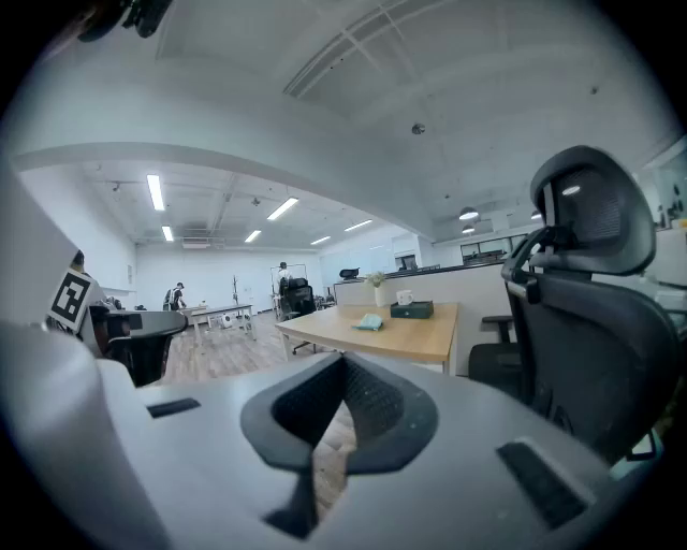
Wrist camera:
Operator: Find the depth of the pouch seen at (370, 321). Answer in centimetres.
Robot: 86
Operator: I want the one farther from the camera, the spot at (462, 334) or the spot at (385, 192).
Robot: spot at (385, 192)
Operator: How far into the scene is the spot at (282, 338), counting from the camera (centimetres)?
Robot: 116
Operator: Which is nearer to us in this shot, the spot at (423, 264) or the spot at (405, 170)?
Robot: spot at (405, 170)
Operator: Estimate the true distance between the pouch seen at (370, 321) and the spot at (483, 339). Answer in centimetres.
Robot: 88
